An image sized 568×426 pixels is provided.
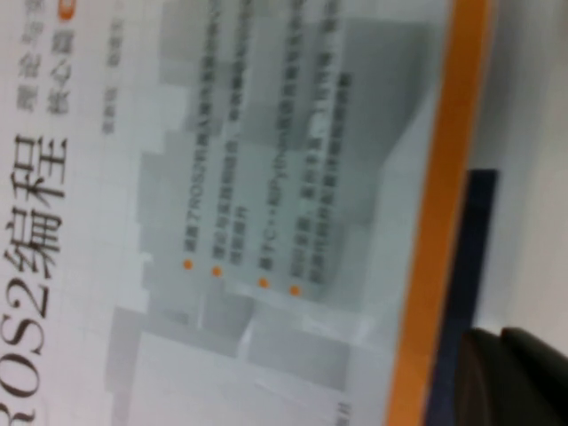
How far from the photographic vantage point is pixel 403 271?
0.14m

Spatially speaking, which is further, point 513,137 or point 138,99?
point 138,99

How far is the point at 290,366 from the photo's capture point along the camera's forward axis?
15.3cm

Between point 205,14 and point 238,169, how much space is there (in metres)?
0.04

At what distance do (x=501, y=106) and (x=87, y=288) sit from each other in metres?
0.13

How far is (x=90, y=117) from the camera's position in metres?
0.17

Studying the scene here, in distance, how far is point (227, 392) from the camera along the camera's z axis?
159mm

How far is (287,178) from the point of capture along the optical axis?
150 mm

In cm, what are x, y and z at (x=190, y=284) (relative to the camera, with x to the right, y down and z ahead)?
(-2.7, 1.8, 16.0)

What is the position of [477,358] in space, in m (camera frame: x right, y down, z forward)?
(0.037, 0.025, 0.103)

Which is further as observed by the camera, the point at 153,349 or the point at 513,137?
the point at 153,349

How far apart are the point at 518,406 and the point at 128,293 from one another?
0.387ft

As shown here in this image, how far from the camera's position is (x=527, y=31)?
137mm

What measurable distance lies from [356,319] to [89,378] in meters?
0.09

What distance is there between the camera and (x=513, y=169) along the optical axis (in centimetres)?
14.2

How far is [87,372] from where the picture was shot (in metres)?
0.17

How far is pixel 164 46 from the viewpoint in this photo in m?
0.16

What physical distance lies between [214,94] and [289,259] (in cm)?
5.2

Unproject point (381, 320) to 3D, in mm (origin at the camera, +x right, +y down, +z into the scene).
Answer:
(27, 26, 145)

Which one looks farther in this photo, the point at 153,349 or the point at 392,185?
the point at 153,349

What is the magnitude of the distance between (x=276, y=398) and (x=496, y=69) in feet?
0.35
